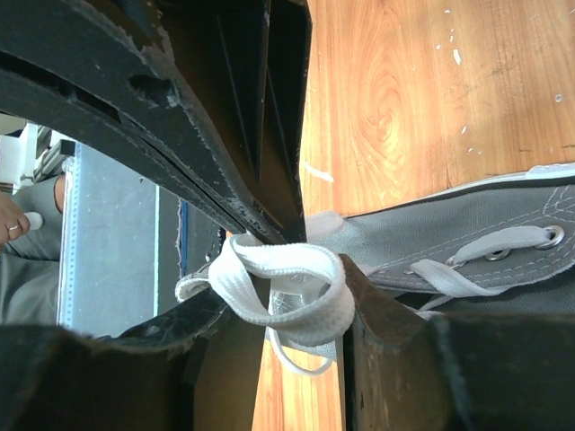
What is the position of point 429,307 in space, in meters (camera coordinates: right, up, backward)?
(0.050, -0.032, -0.131)

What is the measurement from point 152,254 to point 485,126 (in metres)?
0.368

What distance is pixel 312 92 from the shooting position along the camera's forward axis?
263 millimetres

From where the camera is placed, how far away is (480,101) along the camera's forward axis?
174 millimetres

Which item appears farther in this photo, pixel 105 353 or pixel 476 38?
pixel 476 38

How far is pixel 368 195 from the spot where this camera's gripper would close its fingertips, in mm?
86

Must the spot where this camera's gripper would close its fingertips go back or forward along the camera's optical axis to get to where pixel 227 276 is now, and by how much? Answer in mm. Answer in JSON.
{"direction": "back", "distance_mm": 40}

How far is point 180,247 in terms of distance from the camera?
0.385m

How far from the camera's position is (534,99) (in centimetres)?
15.5

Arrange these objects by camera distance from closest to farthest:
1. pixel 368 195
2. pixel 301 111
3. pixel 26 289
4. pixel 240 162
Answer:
pixel 240 162 → pixel 301 111 → pixel 368 195 → pixel 26 289

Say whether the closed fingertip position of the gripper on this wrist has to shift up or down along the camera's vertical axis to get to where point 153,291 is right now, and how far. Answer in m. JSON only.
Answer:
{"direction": "down", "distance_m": 0.065}

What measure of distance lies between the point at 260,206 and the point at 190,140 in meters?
0.032

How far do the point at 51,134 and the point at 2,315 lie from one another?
0.393 m

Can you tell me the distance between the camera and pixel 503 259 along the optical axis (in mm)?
119

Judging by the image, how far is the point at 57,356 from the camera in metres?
0.038

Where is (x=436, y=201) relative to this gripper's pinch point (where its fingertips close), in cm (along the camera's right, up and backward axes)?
(5.8, 2.3, -0.9)

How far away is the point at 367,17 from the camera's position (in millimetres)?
232

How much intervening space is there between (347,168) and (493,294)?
13.0 centimetres

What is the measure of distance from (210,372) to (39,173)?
3.190ft

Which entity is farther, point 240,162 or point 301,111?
point 301,111

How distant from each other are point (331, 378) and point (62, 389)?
21.2 centimetres

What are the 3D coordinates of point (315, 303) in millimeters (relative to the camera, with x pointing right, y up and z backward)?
(7, -21, -95)

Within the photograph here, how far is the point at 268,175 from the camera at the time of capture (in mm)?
120

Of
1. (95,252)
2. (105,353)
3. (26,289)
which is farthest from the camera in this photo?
(26,289)

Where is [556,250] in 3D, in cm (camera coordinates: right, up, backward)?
(8.0, -1.1, -10.8)

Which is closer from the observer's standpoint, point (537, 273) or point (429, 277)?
point (537, 273)

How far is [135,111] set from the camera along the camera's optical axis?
0.265 feet
